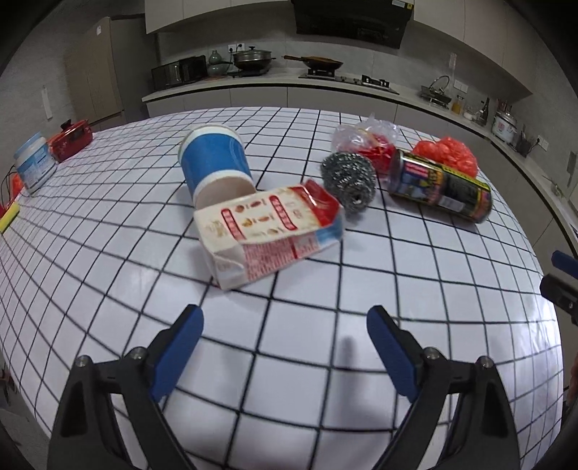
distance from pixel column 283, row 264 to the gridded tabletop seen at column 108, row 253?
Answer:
172 millimeters.
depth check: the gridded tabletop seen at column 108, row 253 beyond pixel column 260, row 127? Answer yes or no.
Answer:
No.
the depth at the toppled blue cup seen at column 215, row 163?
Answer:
162 millimeters.
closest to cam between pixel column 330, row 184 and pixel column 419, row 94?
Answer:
Pixel column 330, row 184.
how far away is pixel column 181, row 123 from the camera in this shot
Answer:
403 millimeters.
